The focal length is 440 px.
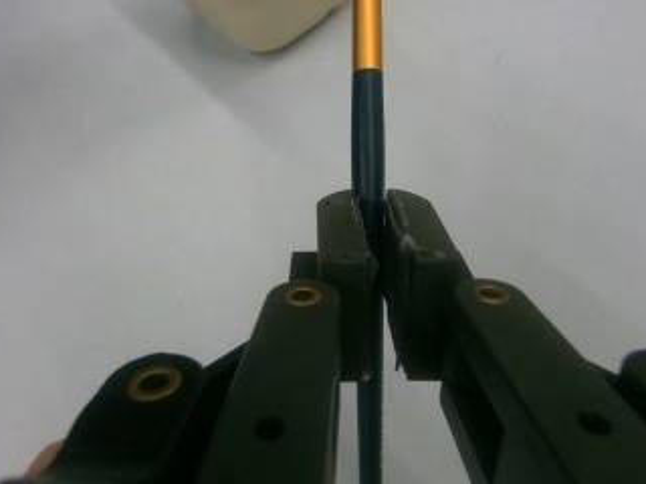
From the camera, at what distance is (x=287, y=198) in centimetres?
19.2

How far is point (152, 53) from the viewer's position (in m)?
0.243

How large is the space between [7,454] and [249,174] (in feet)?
0.459

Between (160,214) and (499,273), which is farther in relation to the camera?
(160,214)

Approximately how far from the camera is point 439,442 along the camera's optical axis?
143 millimetres

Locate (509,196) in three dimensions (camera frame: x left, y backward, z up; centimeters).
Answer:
(-7.7, -17.8, 1.9)

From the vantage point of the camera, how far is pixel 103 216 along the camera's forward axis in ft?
0.658

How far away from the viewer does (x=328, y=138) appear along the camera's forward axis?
0.203 meters

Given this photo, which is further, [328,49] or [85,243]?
[328,49]

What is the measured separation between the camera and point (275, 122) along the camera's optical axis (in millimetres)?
211

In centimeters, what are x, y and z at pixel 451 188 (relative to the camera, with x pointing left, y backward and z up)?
(-5.4, -18.4, 2.3)

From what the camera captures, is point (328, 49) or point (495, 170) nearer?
point (495, 170)

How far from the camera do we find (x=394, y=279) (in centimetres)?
8.3

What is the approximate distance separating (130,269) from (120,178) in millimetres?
49

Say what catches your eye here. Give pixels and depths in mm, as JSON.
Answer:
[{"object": "thin brush", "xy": [370, 111], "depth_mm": 88}]

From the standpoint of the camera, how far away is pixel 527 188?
17.9cm

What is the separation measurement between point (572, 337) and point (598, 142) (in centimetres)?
8.9

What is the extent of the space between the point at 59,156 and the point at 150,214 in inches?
2.55
